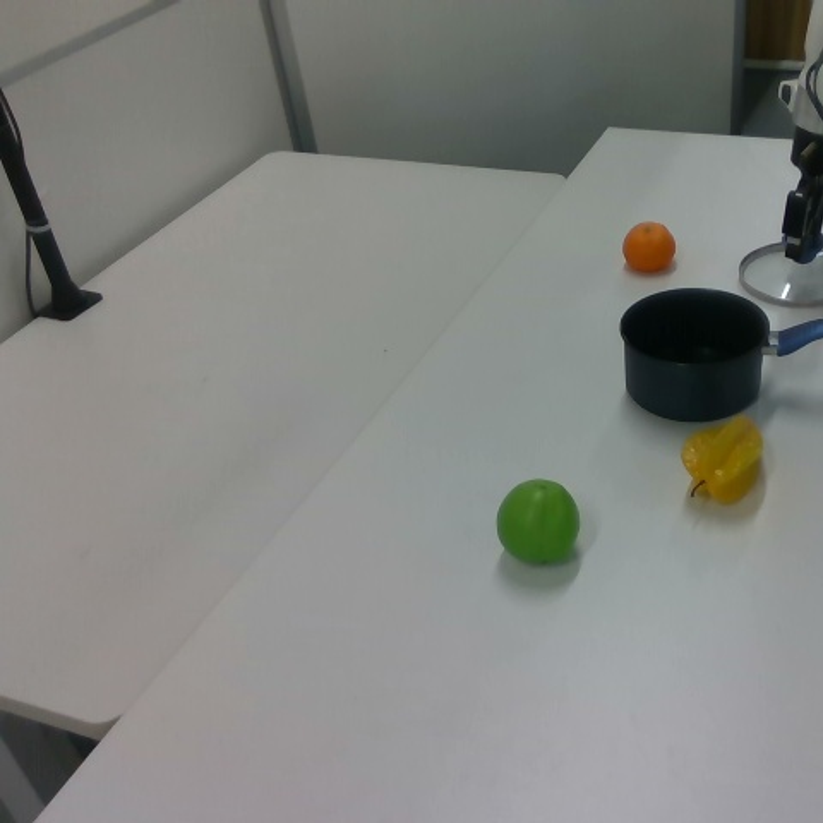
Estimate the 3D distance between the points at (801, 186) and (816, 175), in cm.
2.3
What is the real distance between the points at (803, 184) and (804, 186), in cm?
0.3
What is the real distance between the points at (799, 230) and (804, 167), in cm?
7.9
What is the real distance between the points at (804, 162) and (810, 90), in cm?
9.0
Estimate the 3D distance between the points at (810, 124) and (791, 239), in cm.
15.4
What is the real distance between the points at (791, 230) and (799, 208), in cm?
3.5
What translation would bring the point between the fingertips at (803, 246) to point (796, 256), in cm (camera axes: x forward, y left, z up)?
-4.0, 1.9, -2.0
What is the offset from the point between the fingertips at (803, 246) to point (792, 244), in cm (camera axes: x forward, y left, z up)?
-4.8, 2.5, -0.5
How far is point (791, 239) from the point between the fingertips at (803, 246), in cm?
5.8
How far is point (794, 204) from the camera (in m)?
1.314
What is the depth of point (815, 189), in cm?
132.2
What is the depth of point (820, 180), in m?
1.329
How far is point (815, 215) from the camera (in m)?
1.343
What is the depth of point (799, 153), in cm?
131.2
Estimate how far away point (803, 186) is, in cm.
132.7
